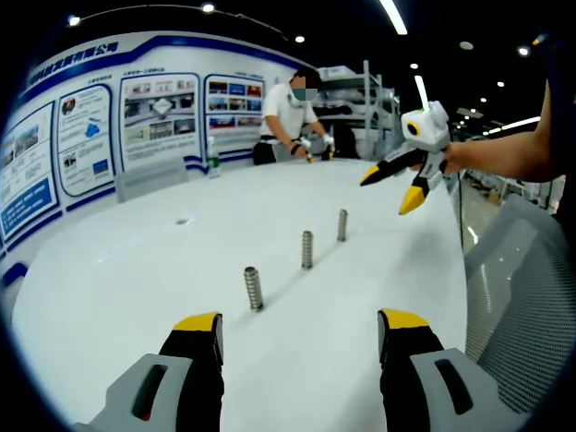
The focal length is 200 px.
[request] What's the depth to pixel (290,326), in m?
[reply] 0.183
[request] In terms of depth, which comes first from the camera: pixel (287,207) or pixel (255,103)?
[reply] pixel (287,207)
[request] Depth of pixel (253,326) from the viewer, in m?
[reply] 0.184
